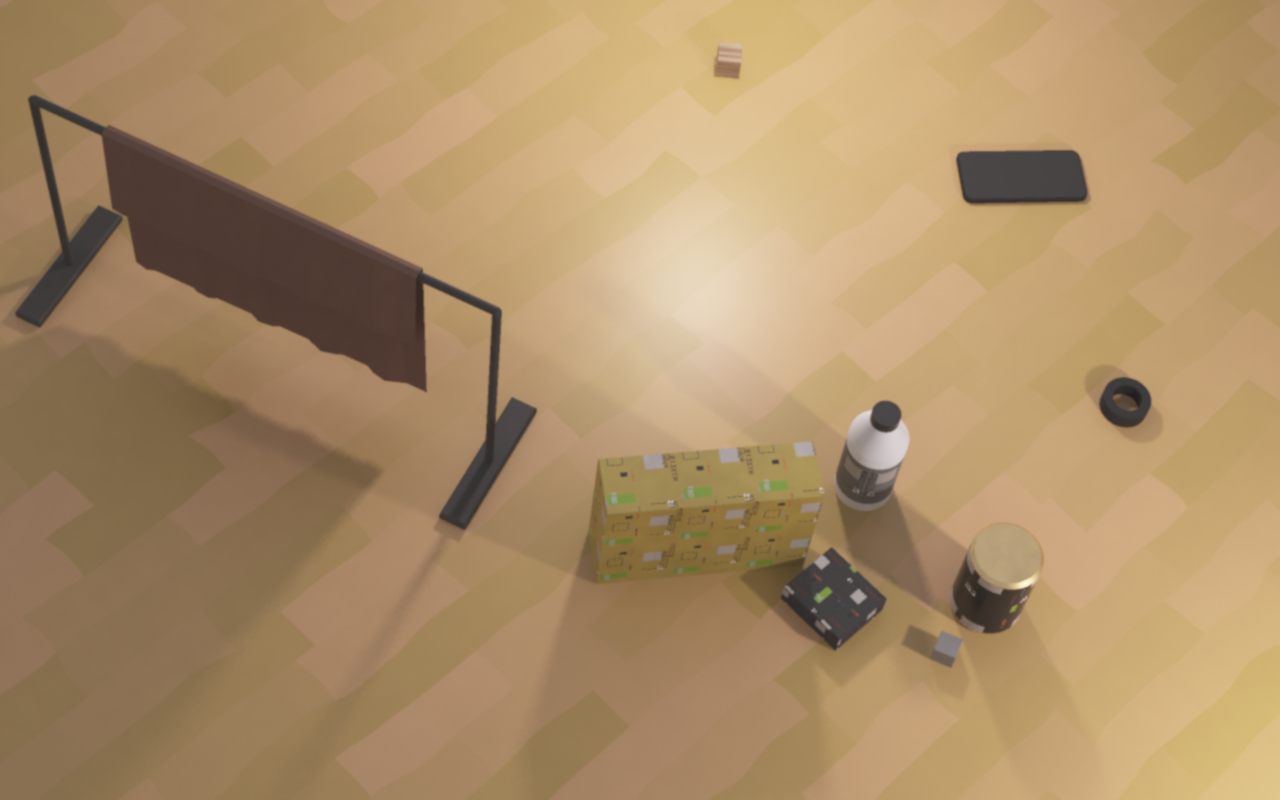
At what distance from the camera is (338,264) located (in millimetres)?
2242

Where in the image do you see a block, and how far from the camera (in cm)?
(728, 59), 271.3 cm

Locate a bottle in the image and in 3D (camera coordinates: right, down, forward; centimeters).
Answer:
(872,457), at (23.4, 5.8, 236.0)

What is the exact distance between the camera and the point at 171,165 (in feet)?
7.357

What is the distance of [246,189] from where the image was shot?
87.95 inches

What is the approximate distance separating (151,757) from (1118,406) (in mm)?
1073

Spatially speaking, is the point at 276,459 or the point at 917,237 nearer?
the point at 276,459

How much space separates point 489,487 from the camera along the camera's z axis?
95.18 inches

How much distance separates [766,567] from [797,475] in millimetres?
148

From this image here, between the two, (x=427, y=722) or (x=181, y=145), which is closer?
(x=427, y=722)

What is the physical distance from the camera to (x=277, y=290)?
2.375 meters

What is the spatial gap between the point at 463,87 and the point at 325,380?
42.3cm

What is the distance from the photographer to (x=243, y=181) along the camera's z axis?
2602 mm

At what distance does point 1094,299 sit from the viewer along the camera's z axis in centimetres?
261.4

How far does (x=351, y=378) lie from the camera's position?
2482 mm

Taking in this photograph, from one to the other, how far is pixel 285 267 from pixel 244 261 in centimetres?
4.9

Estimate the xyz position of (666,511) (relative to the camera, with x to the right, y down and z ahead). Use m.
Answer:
(0.026, 0.108, 2.264)

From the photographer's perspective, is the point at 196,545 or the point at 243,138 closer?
the point at 196,545

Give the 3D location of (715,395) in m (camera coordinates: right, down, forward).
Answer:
(0.081, -0.005, 2.508)
